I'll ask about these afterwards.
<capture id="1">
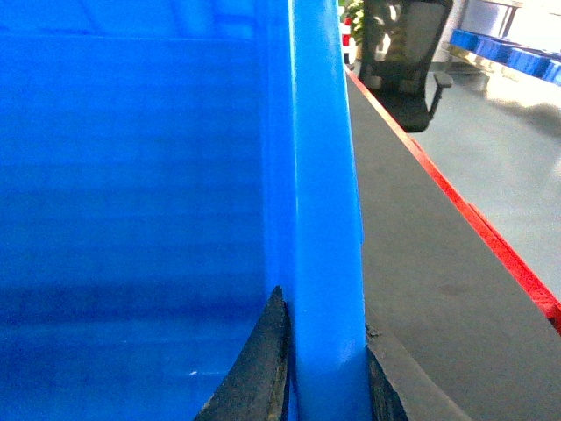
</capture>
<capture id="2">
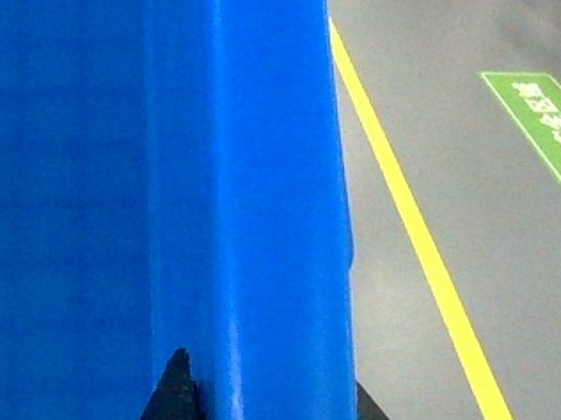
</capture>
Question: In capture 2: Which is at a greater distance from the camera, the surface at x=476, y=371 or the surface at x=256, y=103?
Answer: The surface at x=476, y=371 is farther.

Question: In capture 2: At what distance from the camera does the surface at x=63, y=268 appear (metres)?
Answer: That's 0.233 m.

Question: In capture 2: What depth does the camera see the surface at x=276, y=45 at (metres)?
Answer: It's roughly 0.087 m from the lens.

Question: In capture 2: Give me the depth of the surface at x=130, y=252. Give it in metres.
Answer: 0.238 m or so.

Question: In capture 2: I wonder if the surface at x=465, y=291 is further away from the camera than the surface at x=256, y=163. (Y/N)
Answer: Y

